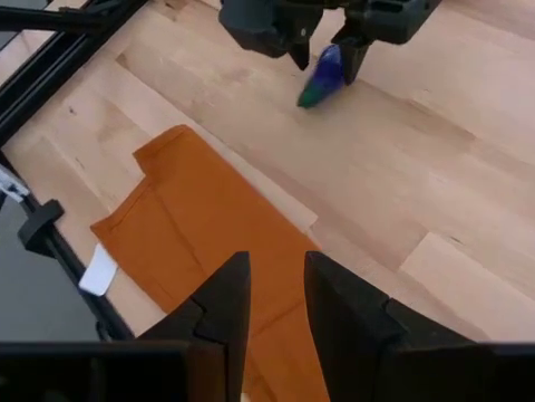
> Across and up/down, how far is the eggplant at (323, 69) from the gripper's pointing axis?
It's 6 centimetres to the right and 5 centimetres up.
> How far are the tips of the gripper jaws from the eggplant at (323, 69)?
My estimate: 30 centimetres.
